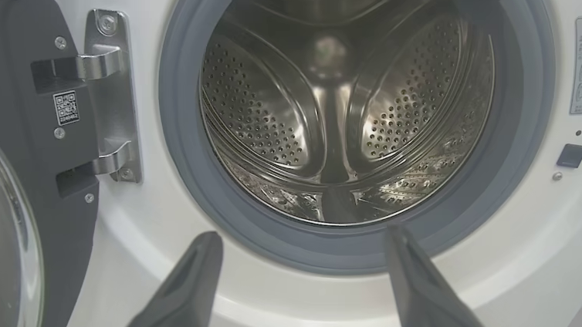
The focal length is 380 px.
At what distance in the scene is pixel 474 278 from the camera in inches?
15.51

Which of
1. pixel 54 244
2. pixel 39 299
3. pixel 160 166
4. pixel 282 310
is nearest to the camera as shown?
pixel 39 299

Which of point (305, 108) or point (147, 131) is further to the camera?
point (305, 108)

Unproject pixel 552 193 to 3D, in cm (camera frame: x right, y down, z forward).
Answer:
(24.7, 2.9, 34.6)

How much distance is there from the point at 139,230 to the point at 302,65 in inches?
14.47

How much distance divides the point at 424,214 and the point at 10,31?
1.199 feet

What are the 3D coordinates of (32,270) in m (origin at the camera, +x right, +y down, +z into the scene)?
(-0.115, 0.048, 0.173)

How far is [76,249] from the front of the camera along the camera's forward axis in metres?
0.29

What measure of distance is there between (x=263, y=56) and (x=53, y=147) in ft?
1.32

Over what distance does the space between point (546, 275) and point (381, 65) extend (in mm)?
368

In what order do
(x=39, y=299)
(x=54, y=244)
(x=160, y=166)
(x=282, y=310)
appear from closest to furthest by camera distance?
1. (x=39, y=299)
2. (x=54, y=244)
3. (x=160, y=166)
4. (x=282, y=310)

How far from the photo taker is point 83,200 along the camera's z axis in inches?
11.24

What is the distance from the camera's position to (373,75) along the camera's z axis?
1.974ft

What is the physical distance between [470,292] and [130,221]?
35.2 centimetres

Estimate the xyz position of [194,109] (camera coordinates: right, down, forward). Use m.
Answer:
(-0.077, -0.043, 0.310)

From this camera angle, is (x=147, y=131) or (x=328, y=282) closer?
(x=147, y=131)

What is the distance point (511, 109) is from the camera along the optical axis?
316 mm

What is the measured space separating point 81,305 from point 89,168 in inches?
7.12

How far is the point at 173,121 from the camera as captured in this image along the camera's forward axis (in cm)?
31.1

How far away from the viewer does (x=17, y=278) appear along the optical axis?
17.7 centimetres

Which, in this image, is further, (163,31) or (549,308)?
(549,308)

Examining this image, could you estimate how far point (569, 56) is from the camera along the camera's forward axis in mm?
286

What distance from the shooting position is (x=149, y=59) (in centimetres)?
29.2
